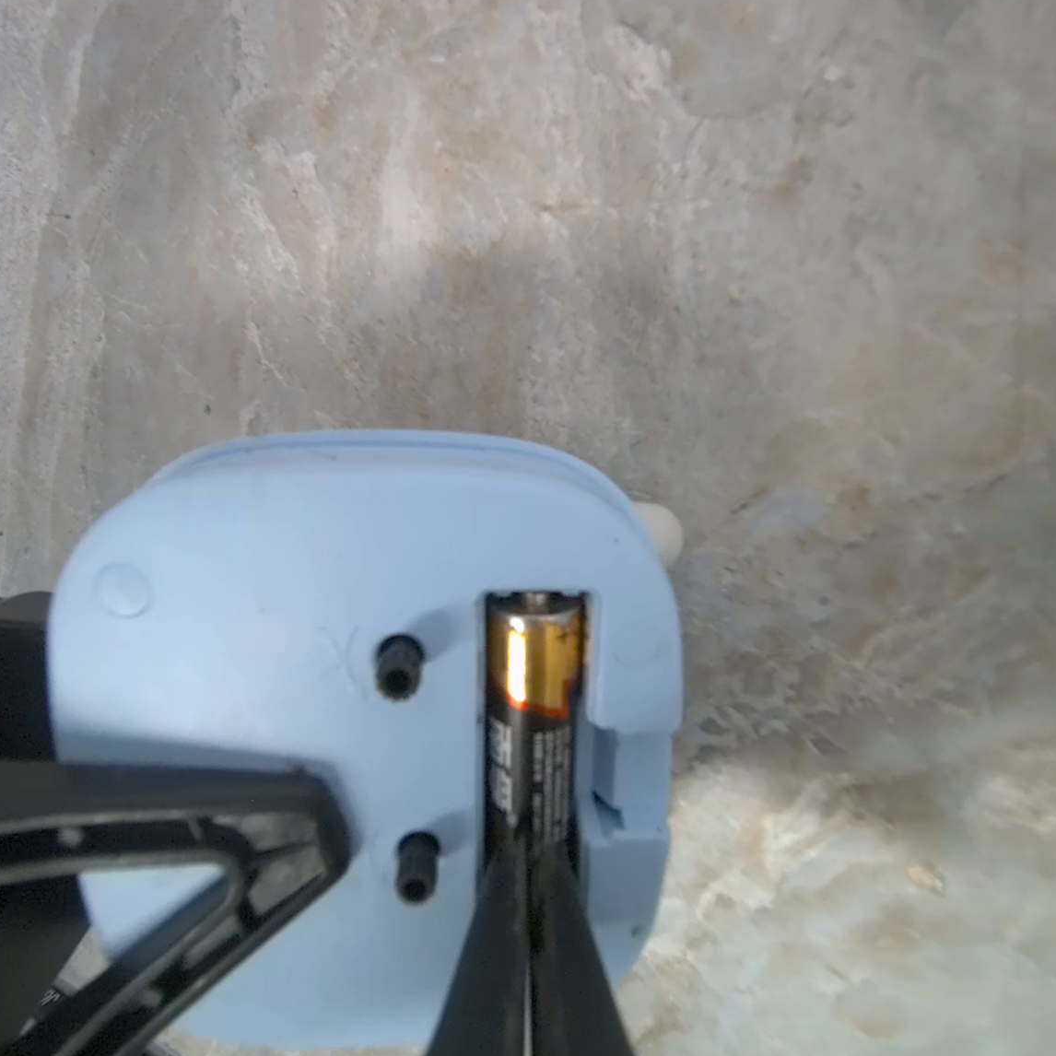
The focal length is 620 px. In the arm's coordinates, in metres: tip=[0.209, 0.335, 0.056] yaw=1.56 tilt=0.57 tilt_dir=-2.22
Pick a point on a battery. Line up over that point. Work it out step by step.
Battery: at (531, 730)
Spot straight below the gripper: (635, 756)
Gap right in the picture ~ 0.000 m
Gap up in the picture ~ 0.024 m
Picture right, in the arm's axes = (cos(yaw), sin(yaw)) = (cos(1.56), sin(1.56)) = (0.011, 1.000)
Picture up, in the arm's axes = (-sin(yaw), cos(yaw)) = (-1.000, 0.011)
Move = gap right * picture right + gap up * picture up = 0.000 * (0.011, 1.000) + 0.024 * (-1.000, 0.011) = (-0.024, 0.000) m
New position = tip + move = (0.209, 0.335) + (-0.024, 0.000) = (0.185, 0.335) m
Length of the move = sqrt((-0.024)**2 + 0.000**2) = 0.024 m
Lined up to begin with (within 0.02 m)? 0.024 >= 0.02, so no
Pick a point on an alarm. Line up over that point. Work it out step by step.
Alarm: at (289, 701)
Spot straight below the gripper: (635, 756)
Gap right in the picture ~ -0.028 m
Gap up in the picture ~ 0.030 m
Picture right, in the arm's axes = (cos(yaw), sin(yaw)) = (cos(1.56), sin(1.56)) = (0.011, 1.000)
Picture up, in the arm's axes = (-sin(yaw), cos(yaw)) = (-1.000, 0.011)
Move = gap right * picture right + gap up * picture up = -0.028 * (0.011, 1.000) + 0.030 * (-1.000, 0.011) = (-0.030, -0.028) m
New position = tip + move = (0.209, 0.335) + (-0.030, -0.028) = (0.179, 0.307) m
Length of the move = sqrt((-0.030)**2 + (-0.028)**2) = 0.041 m
Lined up to begin with (within 0.02 m)? 0.041 >= 0.02, so no
